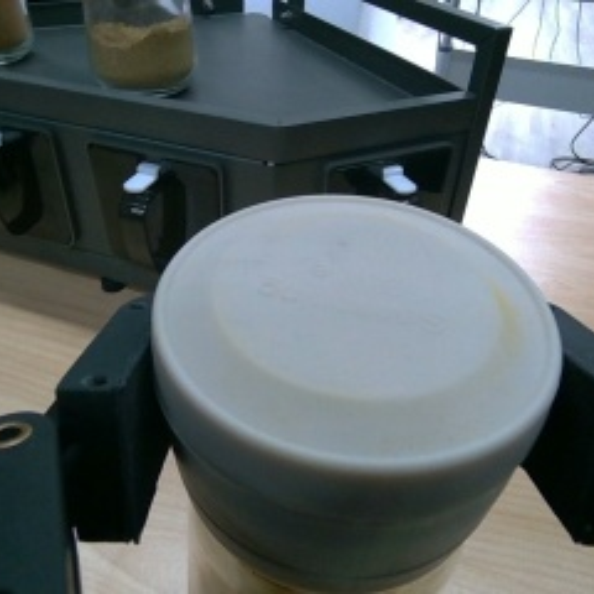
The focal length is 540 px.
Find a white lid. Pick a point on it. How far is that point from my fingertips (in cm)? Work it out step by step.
Where the fingertips would meet: pixel (328, 338), depth ~ 11.2 cm
White lid: pixel (357, 340), depth ~ 7.3 cm
Ahead = object depth - fingertip depth = 7.3 - 11.2 = -3.9 cm
Right of the fingertips ~ 0.1 cm
Down from the fingertips ~ -0.3 cm
Straight-line distance = sqrt(ahead**2 + right**2 + down**2) = sqrt((-3.9)**2 + 0.1**2 + (-0.3)**2) = 3.9 cm
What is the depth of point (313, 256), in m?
0.09
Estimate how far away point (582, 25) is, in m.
2.91
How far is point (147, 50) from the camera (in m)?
0.30
